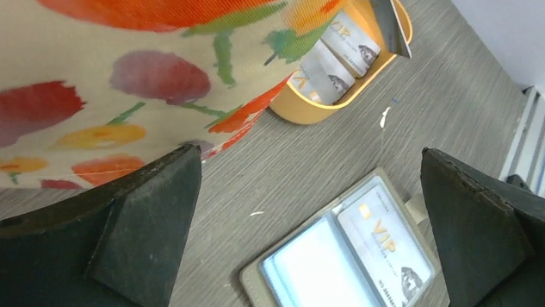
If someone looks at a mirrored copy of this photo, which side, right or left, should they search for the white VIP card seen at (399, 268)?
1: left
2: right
1

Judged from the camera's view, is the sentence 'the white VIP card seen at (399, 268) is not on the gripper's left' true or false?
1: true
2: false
1

